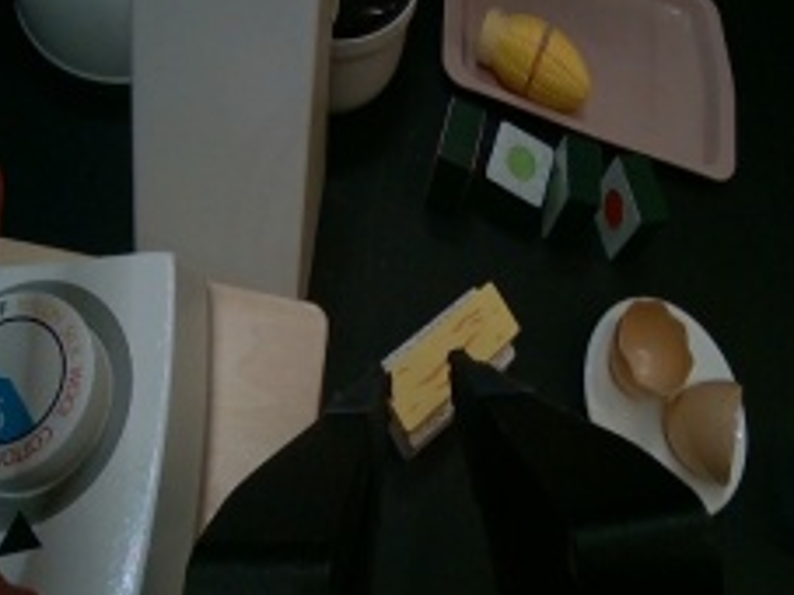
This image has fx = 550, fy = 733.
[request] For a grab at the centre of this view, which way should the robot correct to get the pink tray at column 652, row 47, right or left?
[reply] right
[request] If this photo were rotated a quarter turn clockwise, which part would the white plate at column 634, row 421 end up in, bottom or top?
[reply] bottom
